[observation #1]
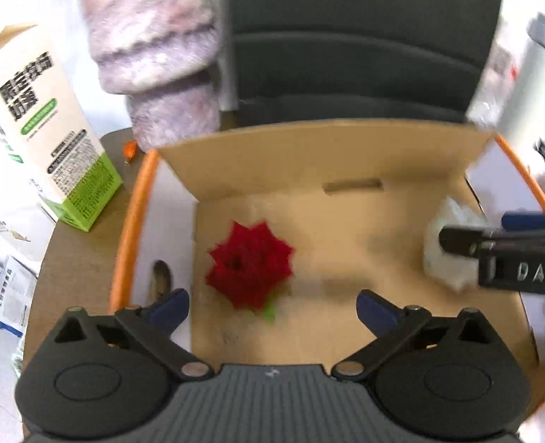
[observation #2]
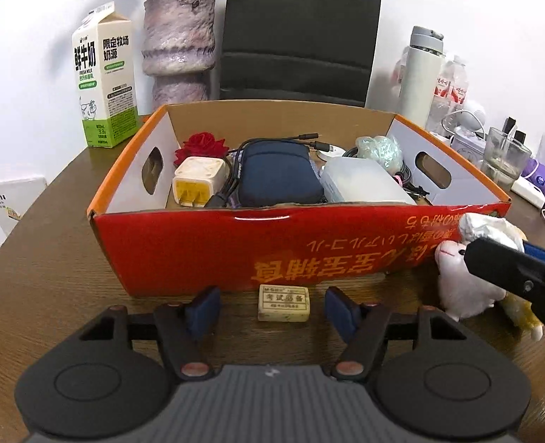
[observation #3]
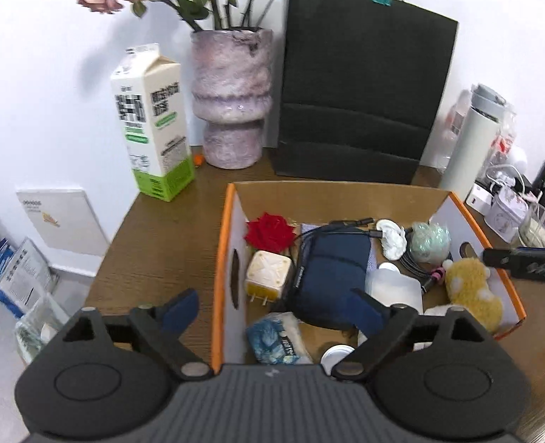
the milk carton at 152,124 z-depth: 11.7 in
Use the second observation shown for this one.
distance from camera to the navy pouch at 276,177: 8.5 in
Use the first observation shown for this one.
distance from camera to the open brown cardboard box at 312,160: 8.2 in
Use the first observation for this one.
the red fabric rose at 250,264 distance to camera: 7.0 in
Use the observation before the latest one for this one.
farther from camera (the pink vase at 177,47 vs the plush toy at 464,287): The pink vase
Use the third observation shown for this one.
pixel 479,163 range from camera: 14.0 in
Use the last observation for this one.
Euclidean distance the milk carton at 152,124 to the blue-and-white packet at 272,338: 11.2 in
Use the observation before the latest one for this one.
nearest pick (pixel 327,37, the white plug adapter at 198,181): The white plug adapter at 198,181
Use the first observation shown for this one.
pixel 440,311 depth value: 6.4 in
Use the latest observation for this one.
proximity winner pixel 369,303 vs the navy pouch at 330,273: Pixel 369,303
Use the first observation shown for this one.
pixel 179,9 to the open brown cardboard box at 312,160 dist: 6.8 in
